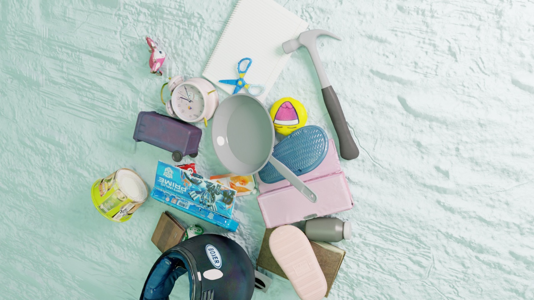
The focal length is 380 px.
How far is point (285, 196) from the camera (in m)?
0.918
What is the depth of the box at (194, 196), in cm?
102.6
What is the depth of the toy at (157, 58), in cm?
99.4
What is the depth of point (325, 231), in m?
0.913
